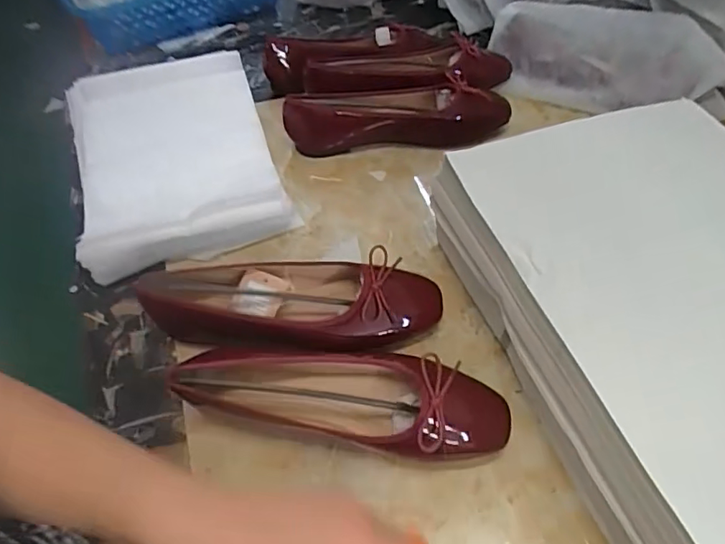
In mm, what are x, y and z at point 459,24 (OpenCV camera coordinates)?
(146, -373, 822)

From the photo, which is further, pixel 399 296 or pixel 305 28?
pixel 305 28

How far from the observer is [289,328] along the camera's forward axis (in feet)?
1.543

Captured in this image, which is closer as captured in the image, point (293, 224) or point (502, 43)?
point (293, 224)

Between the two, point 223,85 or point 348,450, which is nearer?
point 348,450

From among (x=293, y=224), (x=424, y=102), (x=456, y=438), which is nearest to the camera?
(x=456, y=438)

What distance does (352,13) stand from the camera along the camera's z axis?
89.1 cm

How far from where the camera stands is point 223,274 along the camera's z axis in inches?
19.15

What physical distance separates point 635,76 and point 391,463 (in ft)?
1.766

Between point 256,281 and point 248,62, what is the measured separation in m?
0.427

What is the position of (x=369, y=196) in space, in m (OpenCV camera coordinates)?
(0.008, -0.086, 0.620)

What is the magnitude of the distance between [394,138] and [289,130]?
12.6cm

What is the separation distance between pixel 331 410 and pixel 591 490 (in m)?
0.211

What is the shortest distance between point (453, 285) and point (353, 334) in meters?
0.117

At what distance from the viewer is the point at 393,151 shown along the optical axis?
65.1cm

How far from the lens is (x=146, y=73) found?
66.6cm

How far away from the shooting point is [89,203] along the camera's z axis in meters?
0.559

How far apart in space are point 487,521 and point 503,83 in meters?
0.524

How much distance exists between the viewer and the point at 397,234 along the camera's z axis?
0.596m

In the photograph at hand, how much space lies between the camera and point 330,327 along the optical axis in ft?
1.561

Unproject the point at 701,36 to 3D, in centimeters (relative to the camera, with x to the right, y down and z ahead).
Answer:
(38.4, -26.7, 61.9)

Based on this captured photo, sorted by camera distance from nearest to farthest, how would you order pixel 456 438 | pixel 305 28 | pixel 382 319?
1. pixel 456 438
2. pixel 382 319
3. pixel 305 28

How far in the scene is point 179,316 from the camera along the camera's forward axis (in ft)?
1.580
